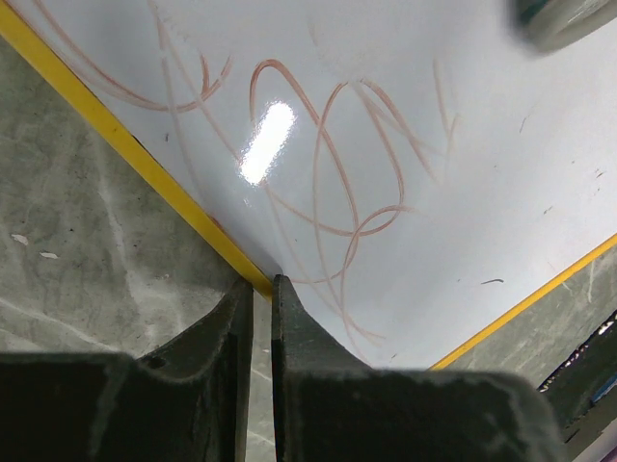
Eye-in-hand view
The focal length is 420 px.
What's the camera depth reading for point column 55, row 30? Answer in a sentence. The camera sees point column 55, row 30 at a depth of 9.3 centimetres.
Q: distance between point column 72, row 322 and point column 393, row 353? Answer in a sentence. The estimated distance from point column 393, row 353 to point column 72, row 322 is 13.9 centimetres.
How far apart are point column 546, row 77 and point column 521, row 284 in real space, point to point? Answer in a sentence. The real-world distance between point column 546, row 77 and point column 521, row 284 is approximately 10.1 centimetres.
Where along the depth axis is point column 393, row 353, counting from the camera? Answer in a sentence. Point column 393, row 353 sits 20.0 centimetres from the camera.
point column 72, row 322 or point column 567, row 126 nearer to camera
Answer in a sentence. Comparing point column 72, row 322 with point column 567, row 126, the nearer to the camera is point column 72, row 322.
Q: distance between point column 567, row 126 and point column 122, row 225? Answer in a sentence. distance from point column 567, row 126 to point column 122, row 225 is roughly 16.8 centimetres
